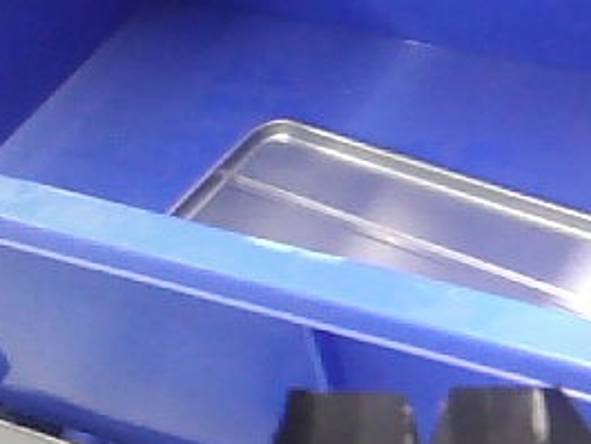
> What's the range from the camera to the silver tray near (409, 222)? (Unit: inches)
approximately 22.0 in
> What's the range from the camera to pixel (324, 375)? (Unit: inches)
approximately 13.5 in
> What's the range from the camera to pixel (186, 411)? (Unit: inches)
approximately 17.1 in
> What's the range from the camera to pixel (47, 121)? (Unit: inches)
approximately 26.3 in
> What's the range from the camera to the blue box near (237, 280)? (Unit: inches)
approximately 12.8 in
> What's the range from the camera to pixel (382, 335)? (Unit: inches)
approximately 12.4 in
